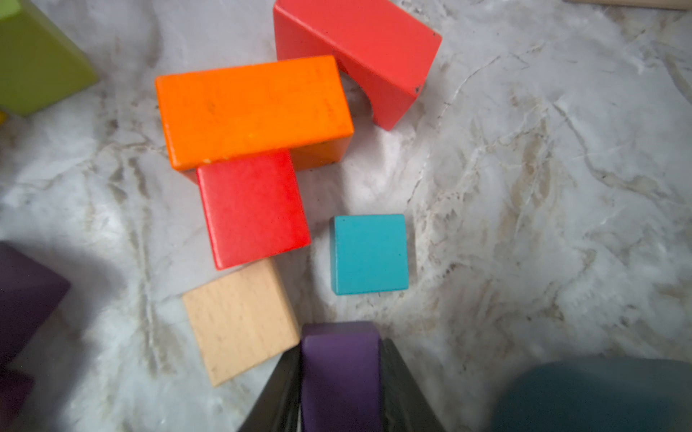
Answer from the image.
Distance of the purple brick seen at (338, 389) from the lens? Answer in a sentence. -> The purple brick seen at (338, 389) has a depth from the camera of 8.5 cm.
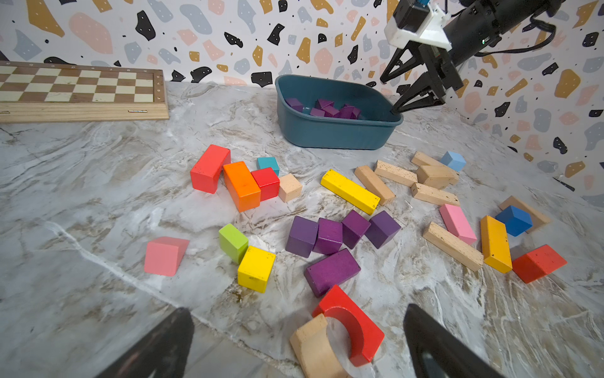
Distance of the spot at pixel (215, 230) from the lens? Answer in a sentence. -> The spot at pixel (215, 230) has a depth from the camera of 25.0 cm.
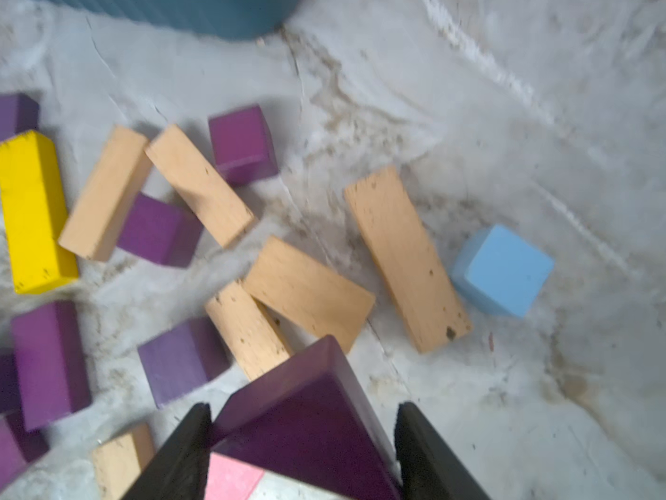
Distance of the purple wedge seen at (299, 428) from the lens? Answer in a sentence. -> The purple wedge seen at (299, 428) has a depth from the camera of 8.3 cm.
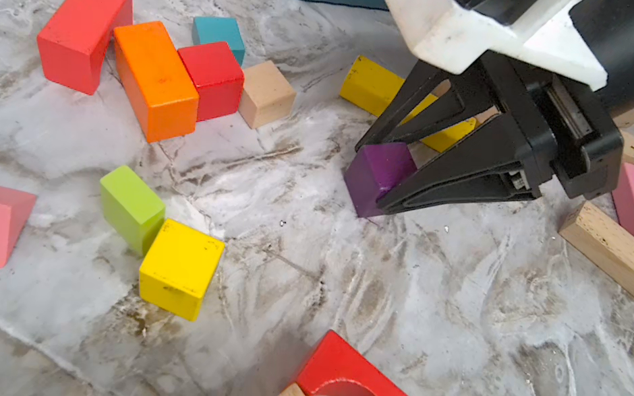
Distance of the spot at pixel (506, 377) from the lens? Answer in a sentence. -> The spot at pixel (506, 377) has a depth from the camera of 24.7 cm.
